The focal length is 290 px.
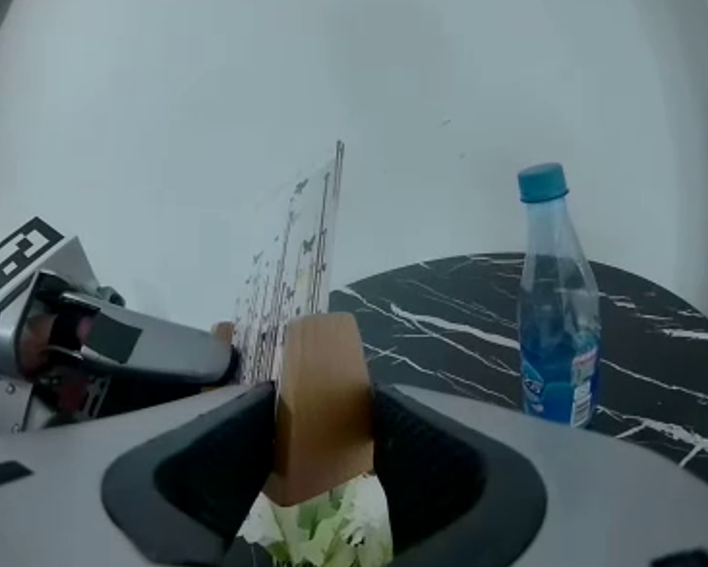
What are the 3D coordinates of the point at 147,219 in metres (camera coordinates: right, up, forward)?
(-0.690, 0.202, 0.827)

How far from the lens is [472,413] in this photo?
0.086m

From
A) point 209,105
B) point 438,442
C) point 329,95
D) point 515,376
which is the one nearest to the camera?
point 438,442

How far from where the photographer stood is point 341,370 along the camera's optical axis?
10.8cm

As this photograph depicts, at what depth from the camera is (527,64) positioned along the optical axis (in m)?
0.441

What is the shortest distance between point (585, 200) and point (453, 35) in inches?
17.19

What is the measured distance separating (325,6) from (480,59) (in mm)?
345

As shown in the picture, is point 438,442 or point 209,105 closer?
point 438,442

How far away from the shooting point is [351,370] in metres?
0.110

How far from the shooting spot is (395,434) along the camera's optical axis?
100 mm

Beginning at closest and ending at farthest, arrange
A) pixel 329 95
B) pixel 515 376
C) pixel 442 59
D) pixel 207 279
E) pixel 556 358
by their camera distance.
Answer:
pixel 556 358 < pixel 515 376 < pixel 442 59 < pixel 329 95 < pixel 207 279

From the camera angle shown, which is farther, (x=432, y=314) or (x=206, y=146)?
(x=206, y=146)

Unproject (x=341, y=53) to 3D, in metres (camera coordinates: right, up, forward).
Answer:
(-0.018, 0.483, 0.505)

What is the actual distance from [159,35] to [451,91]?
800mm

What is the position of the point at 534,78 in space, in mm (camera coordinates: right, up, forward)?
(369, 391, 450)

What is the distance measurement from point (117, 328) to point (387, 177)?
588mm

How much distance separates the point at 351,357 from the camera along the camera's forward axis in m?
0.110

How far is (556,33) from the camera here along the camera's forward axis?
395 millimetres

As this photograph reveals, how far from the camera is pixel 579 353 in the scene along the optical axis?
0.609 ft

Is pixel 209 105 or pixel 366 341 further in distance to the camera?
pixel 209 105

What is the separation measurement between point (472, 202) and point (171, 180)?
0.824 meters

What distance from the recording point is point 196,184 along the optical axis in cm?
72.4

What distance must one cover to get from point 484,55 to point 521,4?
0.451 feet
